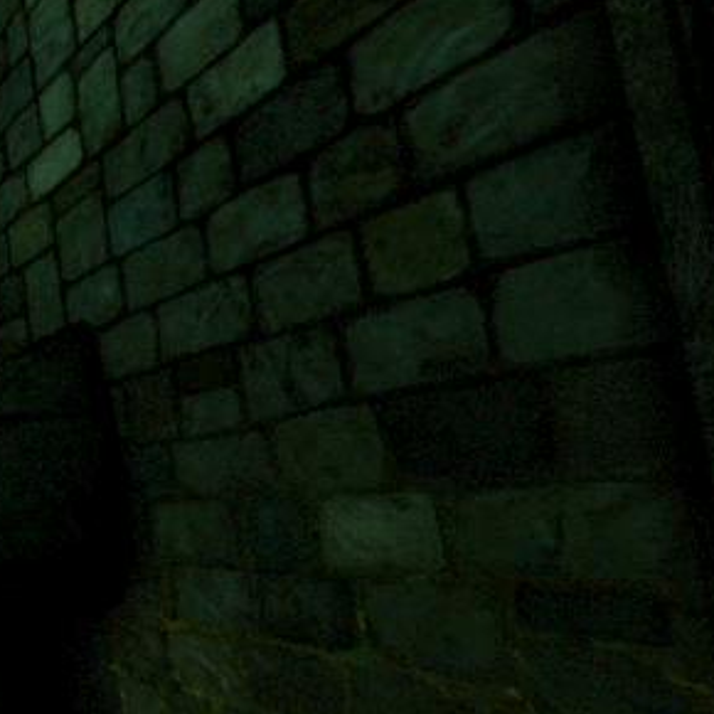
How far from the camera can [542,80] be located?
333 cm

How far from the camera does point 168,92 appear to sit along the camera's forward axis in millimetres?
5075

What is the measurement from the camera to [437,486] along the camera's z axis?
150 inches

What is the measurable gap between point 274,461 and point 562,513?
5.74ft

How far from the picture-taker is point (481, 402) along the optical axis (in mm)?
3627

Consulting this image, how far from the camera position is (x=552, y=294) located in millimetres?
3367

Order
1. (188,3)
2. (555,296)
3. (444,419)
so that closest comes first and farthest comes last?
(555,296), (444,419), (188,3)

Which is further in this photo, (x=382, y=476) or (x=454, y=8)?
(x=382, y=476)

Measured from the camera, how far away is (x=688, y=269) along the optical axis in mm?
2964

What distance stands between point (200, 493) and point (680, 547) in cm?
295

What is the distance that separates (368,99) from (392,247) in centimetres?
75

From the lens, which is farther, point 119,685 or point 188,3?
point 119,685

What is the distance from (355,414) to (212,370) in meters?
1.23

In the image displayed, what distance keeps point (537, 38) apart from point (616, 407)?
4.88 ft

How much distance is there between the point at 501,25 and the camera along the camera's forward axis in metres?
3.43

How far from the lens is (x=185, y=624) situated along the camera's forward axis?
17.5ft

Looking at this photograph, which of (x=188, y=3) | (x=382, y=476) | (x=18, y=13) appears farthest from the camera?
(x=18, y=13)

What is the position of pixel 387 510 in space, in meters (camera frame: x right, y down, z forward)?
(0.13, 0.76, 4.03)

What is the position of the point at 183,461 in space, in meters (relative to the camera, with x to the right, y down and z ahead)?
(-1.18, 0.71, 5.24)

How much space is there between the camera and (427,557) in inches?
153

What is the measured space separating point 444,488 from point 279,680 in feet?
5.91

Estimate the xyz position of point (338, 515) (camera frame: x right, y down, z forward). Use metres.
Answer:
(-0.11, 0.84, 4.27)

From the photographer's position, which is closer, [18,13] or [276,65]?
[276,65]
